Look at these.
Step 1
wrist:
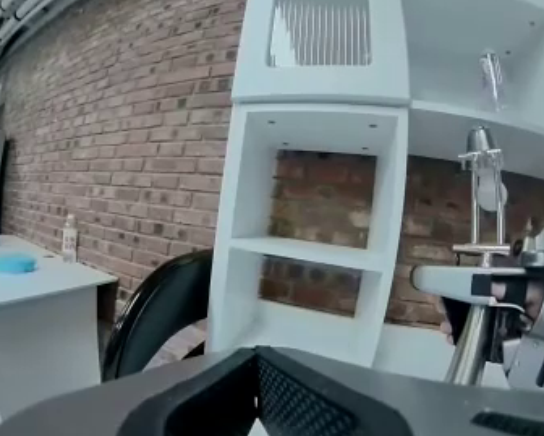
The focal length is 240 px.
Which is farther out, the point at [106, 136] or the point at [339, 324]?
The point at [106, 136].
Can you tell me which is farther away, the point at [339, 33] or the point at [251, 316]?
The point at [251, 316].
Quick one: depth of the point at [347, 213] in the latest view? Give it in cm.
65.4 cm.
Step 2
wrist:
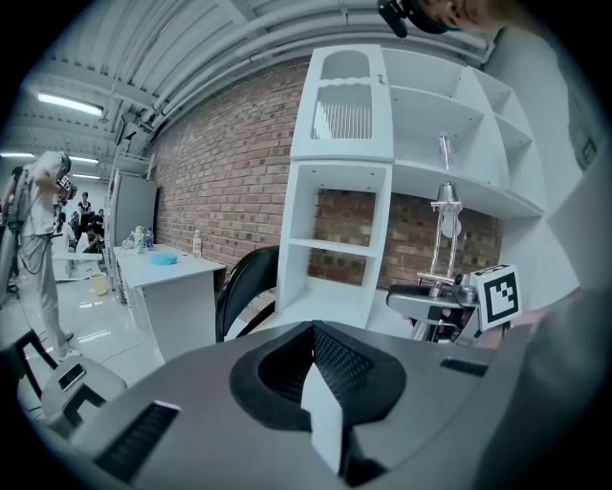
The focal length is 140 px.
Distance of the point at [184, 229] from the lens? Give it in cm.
107.6 cm.
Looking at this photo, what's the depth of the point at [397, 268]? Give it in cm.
60.1 cm.
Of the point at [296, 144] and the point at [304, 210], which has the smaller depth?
The point at [296, 144].
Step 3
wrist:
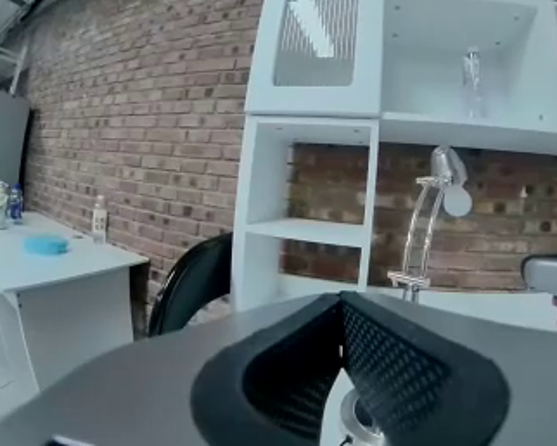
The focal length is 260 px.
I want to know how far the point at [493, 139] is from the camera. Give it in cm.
46.0 cm.
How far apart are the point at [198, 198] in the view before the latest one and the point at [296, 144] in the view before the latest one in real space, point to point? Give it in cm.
105.9 cm.
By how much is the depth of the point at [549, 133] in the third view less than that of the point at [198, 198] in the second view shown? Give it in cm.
65.4 cm.
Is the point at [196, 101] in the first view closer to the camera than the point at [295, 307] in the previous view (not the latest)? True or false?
False.
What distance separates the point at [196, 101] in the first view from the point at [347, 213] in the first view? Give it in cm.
61.7 cm.
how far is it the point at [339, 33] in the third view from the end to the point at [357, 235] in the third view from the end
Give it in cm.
47.5 cm.
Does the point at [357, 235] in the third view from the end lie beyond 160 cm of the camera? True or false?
False.
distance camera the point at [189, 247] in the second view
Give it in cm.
105.8 cm.
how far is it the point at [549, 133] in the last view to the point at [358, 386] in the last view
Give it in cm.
61.0 cm.
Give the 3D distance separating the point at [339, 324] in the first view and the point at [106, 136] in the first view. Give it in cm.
112.1 cm.
